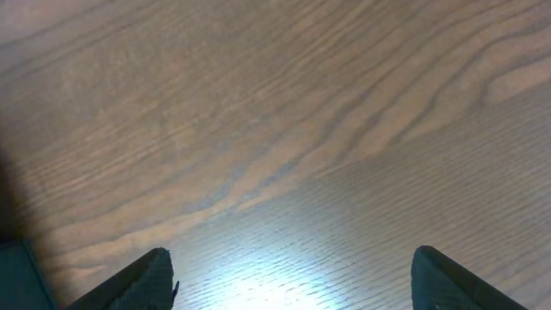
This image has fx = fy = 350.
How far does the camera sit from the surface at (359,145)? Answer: Approximately 28.2 cm.
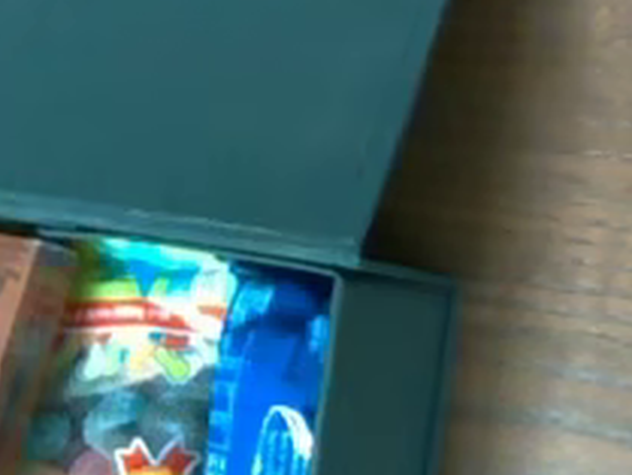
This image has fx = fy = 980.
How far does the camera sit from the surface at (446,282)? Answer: Approximately 27.0 cm.
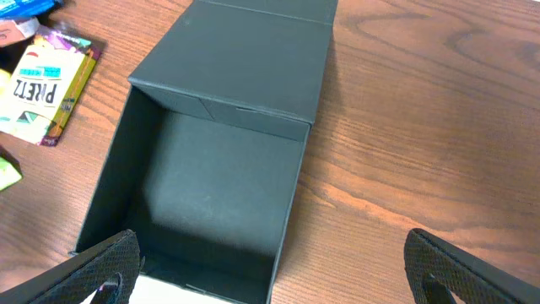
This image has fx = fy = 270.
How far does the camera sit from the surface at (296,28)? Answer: Approximately 36.2 cm.
